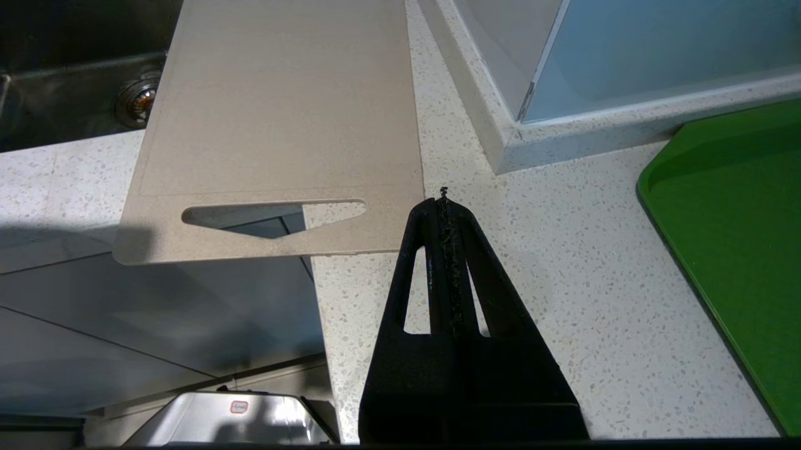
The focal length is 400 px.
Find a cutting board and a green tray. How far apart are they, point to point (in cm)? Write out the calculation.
Cutting board: pixel (282, 125), depth ~ 38.3 cm
Green tray: pixel (718, 185), depth ~ 36.4 cm
Offset in the image plane ~ 40.7 cm
Depth offset = 38.3 - 36.4 = 1.9 cm
Total distance = sqrt(offset in the image plane**2 + depth offset**2) = sqrt(40.7**2 + 1.9**2) = 40.7 cm
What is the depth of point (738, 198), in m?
0.36
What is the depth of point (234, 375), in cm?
113.9
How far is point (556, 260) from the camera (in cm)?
32.7
